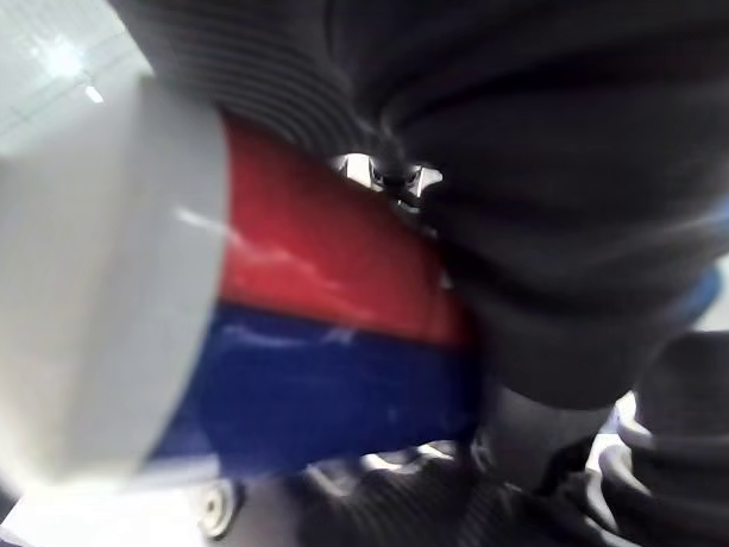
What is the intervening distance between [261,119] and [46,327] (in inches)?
1.94

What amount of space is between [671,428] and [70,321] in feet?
0.38

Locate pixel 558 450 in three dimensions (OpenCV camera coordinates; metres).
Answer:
(0.041, 0.038, 0.074)

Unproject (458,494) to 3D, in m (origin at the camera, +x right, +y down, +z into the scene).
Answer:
(0.021, 0.049, 0.077)

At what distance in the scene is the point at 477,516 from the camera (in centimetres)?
7.1

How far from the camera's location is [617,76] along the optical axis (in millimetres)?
39

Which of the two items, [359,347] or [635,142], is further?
[359,347]

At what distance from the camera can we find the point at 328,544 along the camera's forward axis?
68 mm

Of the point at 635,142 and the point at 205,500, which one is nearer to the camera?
the point at 635,142

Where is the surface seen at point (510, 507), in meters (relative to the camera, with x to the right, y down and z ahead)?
(0.030, 0.049, 0.072)

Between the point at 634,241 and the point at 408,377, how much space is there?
0.04m

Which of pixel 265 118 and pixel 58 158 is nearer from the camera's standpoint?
pixel 58 158

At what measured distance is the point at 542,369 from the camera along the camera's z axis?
0.07 meters

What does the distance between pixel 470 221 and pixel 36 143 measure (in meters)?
0.06

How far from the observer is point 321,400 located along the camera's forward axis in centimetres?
6.0

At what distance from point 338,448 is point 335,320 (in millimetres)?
24

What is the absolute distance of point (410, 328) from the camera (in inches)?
2.76

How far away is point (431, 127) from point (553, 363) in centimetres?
4.7

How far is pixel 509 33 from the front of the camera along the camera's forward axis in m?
0.04

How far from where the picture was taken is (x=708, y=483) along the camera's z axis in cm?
6.7

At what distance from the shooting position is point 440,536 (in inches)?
2.65
